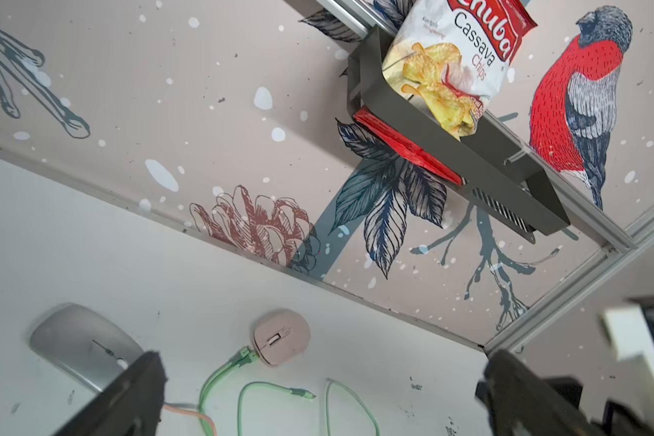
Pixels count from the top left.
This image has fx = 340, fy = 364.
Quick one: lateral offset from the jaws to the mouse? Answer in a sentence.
For the fingers to line up with the mouse, the hand should shift 24.3 centimeters left.
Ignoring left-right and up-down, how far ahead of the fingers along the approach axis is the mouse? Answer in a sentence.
The forward distance from the fingertips along the gripper's pointing direction to the mouse is 16.9 centimeters.
